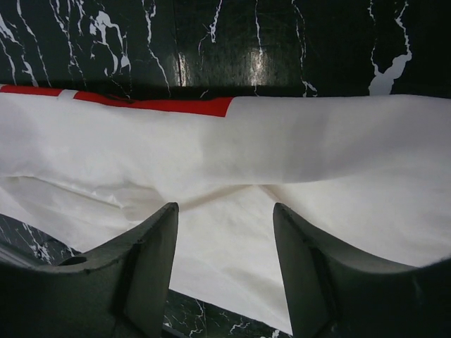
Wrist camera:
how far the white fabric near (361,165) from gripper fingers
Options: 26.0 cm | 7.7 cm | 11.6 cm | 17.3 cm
7.7 cm
